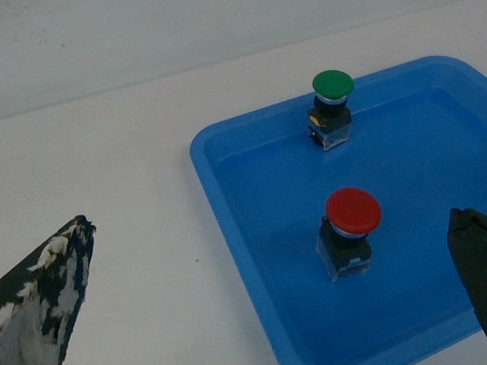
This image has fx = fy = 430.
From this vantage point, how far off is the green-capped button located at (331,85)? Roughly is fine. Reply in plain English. Maybe 40 cm.
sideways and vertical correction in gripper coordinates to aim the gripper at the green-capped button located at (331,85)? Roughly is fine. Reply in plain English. Move 8 cm to the right and 10 cm down.
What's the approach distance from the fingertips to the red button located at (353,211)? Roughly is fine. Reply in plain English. Around 15 cm to go.
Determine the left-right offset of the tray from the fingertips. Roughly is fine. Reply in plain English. It comes to 20 cm to the right.
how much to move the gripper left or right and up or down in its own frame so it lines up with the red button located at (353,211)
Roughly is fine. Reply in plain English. The in-plane displacement from the gripper axis to the red button located at (353,211) amounts to 7 cm to the right and 13 cm down.
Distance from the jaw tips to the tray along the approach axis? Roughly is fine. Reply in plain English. 29 cm along the approach axis.
